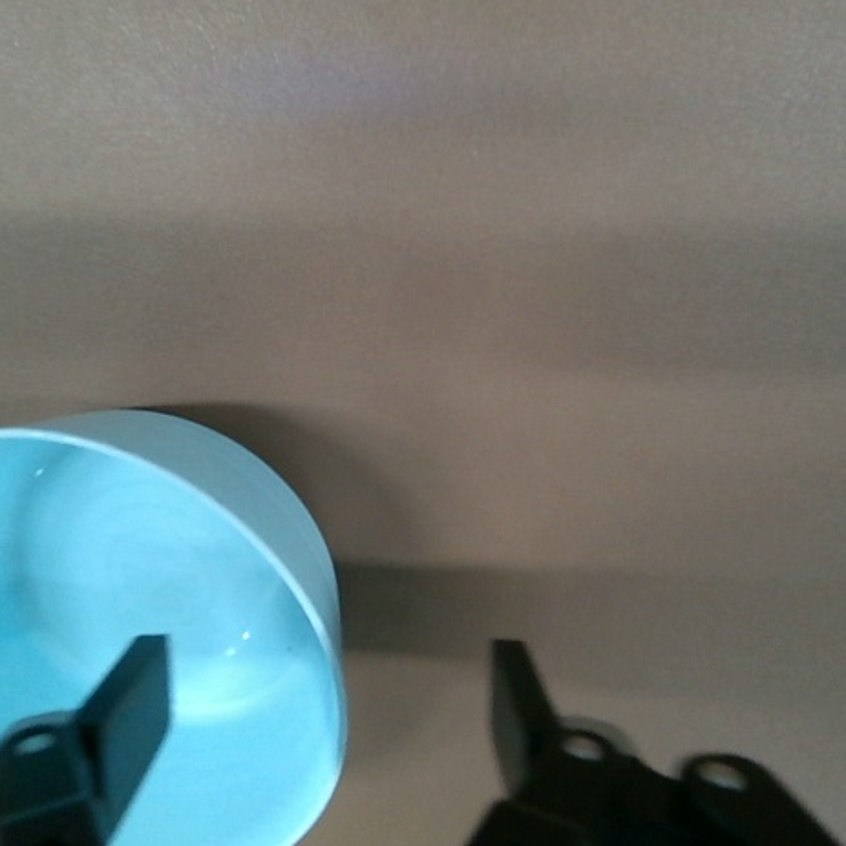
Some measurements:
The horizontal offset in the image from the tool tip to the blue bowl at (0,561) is 3.6 in to the left.
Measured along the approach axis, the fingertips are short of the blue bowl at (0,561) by 1.1 in.
